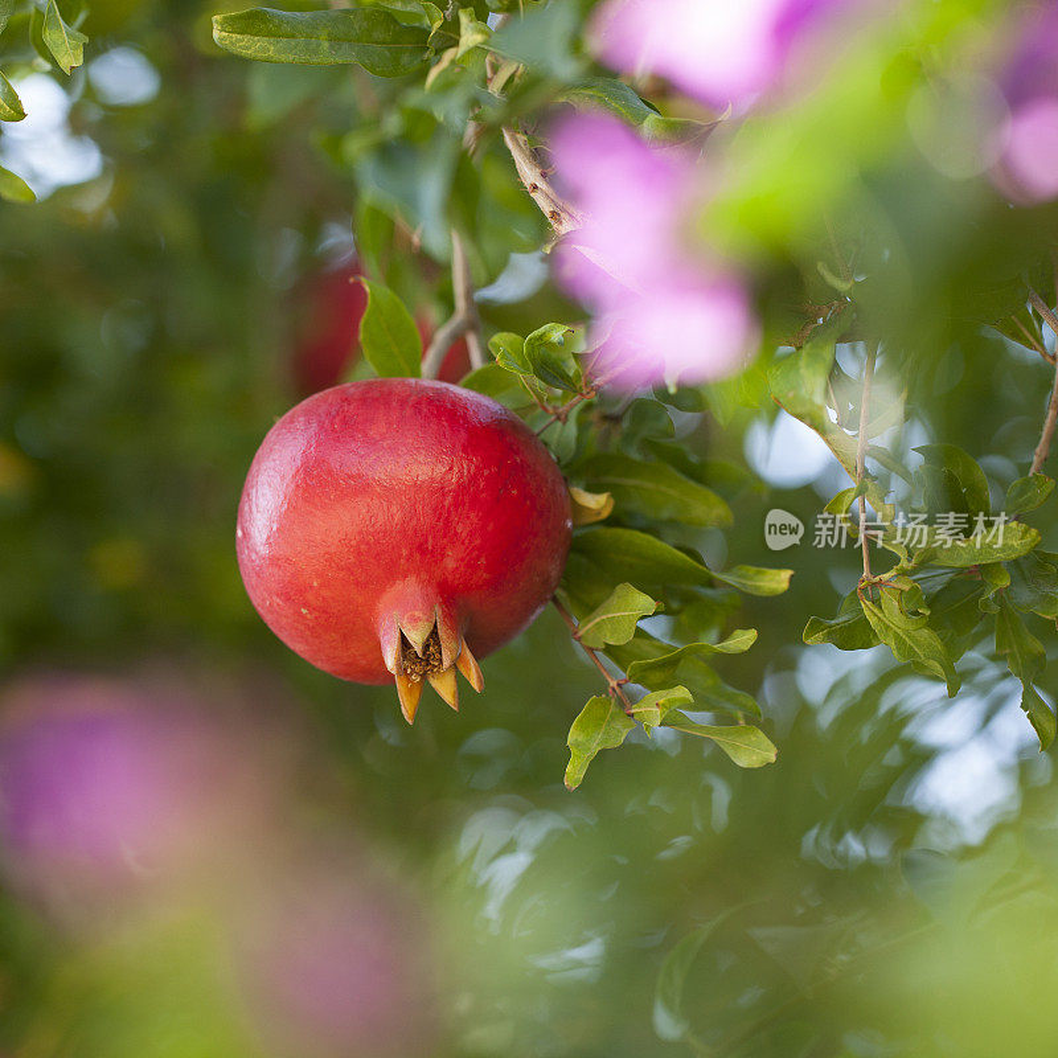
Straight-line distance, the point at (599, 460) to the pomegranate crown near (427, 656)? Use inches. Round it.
4

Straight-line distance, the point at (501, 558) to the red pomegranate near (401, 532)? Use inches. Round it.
1

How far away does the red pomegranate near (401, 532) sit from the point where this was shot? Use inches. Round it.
15

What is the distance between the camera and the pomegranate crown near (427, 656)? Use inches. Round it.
16

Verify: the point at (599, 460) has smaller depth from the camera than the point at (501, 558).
No

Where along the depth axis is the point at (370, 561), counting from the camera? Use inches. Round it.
15

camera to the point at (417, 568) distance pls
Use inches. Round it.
15

